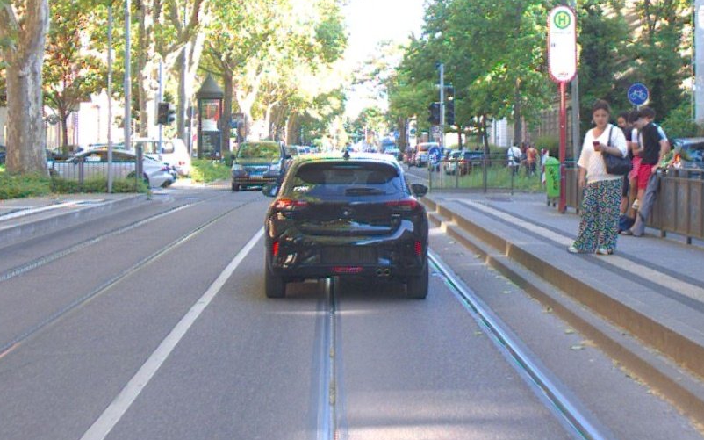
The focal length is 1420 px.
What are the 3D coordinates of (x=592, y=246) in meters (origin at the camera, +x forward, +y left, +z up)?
(16.38, -2.78, -0.29)

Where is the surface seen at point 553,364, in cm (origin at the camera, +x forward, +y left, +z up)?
(1019, -145, -98)

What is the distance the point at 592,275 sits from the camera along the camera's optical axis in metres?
13.4

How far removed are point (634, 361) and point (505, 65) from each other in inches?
2535

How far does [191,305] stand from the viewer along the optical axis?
45.0ft

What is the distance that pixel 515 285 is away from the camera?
15.7 meters

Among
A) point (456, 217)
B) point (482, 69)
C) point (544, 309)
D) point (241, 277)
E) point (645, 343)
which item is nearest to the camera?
point (645, 343)

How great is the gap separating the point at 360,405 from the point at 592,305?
4.43m

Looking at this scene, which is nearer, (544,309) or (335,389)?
(335,389)

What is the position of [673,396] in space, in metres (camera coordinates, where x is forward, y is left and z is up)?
(8.65, -1.96, -1.02)

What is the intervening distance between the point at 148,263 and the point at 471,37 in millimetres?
45689

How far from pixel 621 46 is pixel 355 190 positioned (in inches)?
2430

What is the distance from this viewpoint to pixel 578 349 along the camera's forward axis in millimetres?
10841

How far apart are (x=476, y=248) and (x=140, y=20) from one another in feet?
139

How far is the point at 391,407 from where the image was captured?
335 inches

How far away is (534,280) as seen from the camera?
14908mm

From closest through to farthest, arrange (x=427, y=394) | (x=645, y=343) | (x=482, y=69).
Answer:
1. (x=427, y=394)
2. (x=645, y=343)
3. (x=482, y=69)

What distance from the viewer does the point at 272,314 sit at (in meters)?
13.1

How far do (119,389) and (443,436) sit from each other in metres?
2.40

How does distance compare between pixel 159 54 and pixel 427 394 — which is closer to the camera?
pixel 427 394

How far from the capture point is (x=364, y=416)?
27.1ft

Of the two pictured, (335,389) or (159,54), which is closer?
(335,389)

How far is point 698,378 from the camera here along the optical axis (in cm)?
860
